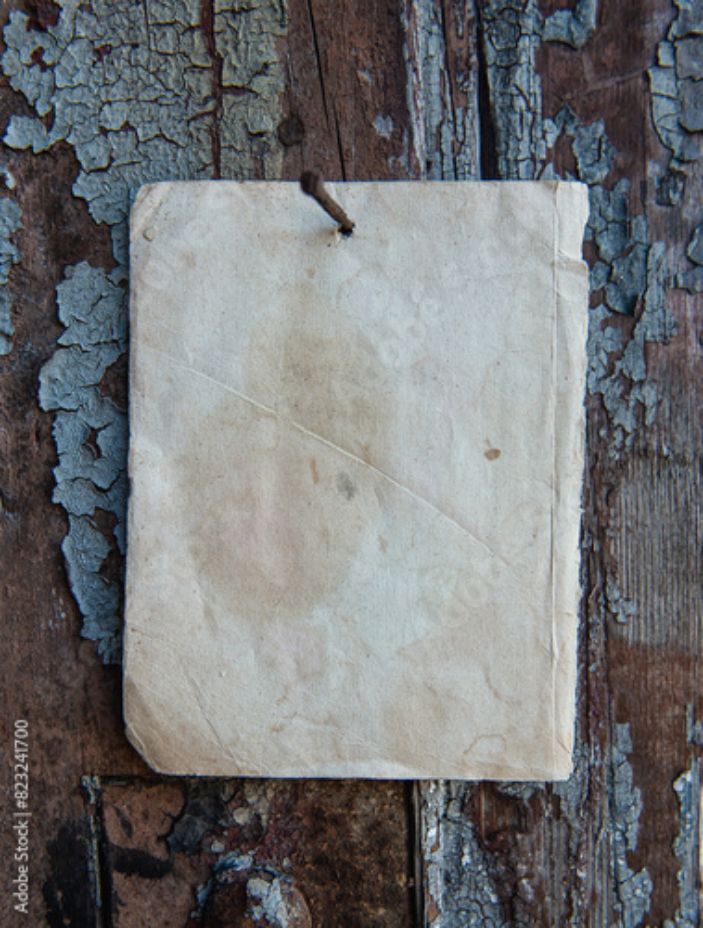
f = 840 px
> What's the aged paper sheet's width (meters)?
0.145
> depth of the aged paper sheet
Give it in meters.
0.273
